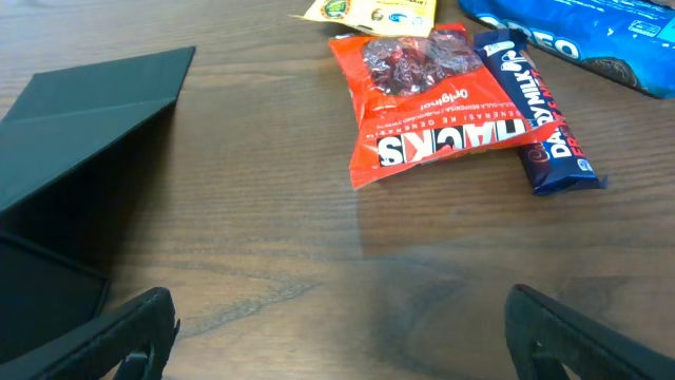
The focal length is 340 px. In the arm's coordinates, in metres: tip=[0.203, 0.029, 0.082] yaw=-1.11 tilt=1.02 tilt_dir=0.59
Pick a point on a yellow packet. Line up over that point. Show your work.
Yellow packet: at (383, 17)
Going straight down, the gripper lands at: (372, 357)
Error right in the image: about 0.024 m
Error up in the image: about 0.234 m
Image right, in the arm's axes = (cos(yaw), sin(yaw)) = (cos(-1.11), sin(-1.11)) = (0.445, -0.896)
Image up, in the arm's axes = (-sin(yaw), cos(yaw)) = (0.896, 0.445)
Move = error right * image right + error up * image up = 0.024 * (0.445, -0.896) + 0.234 * (0.896, 0.445) = (0.220, 0.083) m
Goal = tip + move = (0.203, 0.029) + (0.220, 0.083) = (0.423, 0.112) m
Length of the move = sqrt(0.220^2 + 0.083^2) = 0.235 m
Lined up before moving (within 0.02 m)? 0.235 >= 0.02, so no
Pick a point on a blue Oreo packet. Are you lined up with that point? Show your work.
Blue Oreo packet: at (610, 35)
Going straight down, the gripper lands at: (372, 357)
Error right in the image: about 0.160 m
Error up in the image: about 0.175 m
Image right, in the arm's axes = (cos(yaw), sin(yaw)) = (cos(-1.11), sin(-1.11)) = (0.445, -0.896)
Image up, in the arm's axes = (-sin(yaw), cos(yaw)) = (0.896, 0.445)
Move = error right * image right + error up * image up = 0.160 * (0.445, -0.896) + 0.175 * (0.896, 0.445) = (0.228, -0.065) m
Goal = tip + move = (0.203, 0.029) + (0.228, -0.065) = (0.431, -0.036) m
Length of the move = sqrt(0.228^2 + (-0.065)^2) = 0.237 m
Lined up (within 0.02 m)? 0.237 >= 0.02, so no
